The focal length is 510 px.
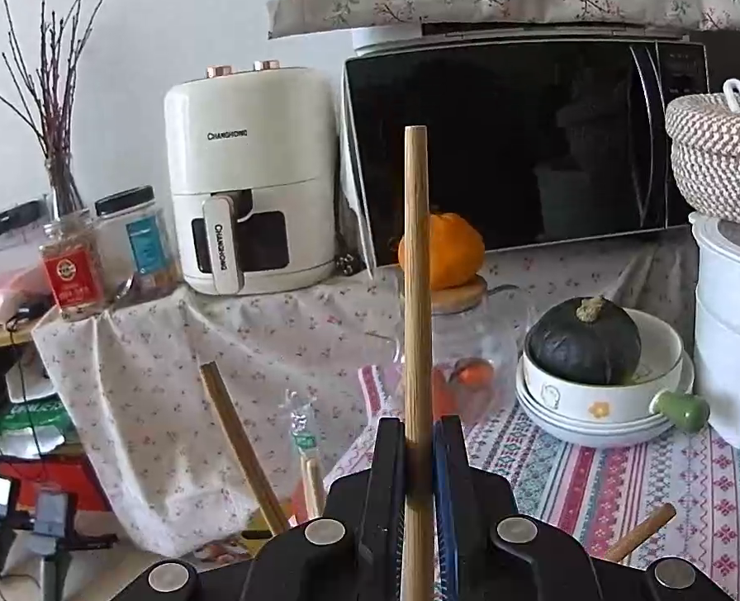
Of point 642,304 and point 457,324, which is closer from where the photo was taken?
point 457,324

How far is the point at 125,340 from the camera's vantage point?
2.155 ft

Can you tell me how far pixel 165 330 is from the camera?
2.148 ft

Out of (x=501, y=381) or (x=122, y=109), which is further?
(x=122, y=109)

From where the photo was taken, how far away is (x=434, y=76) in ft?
1.638

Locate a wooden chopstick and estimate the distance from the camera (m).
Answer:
[417,300], 0.118 m

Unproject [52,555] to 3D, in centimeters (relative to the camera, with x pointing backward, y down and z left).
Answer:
(-63.9, 40.9, 53.3)

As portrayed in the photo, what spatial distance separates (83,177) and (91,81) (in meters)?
0.182

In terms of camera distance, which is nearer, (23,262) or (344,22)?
(344,22)

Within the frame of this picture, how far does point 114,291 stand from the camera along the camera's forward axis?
0.674m

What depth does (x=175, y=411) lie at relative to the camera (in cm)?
68.1

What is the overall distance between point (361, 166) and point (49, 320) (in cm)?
53.1

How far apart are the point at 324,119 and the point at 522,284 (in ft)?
1.089

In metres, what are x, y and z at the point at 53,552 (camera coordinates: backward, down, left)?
(-0.641, 0.405, 0.531)

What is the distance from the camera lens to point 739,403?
0.327 metres

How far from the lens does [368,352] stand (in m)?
0.658

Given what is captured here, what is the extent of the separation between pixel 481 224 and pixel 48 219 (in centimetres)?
84.8

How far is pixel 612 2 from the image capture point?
17.33 inches

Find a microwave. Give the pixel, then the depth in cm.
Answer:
(527, 144), 53.0 cm
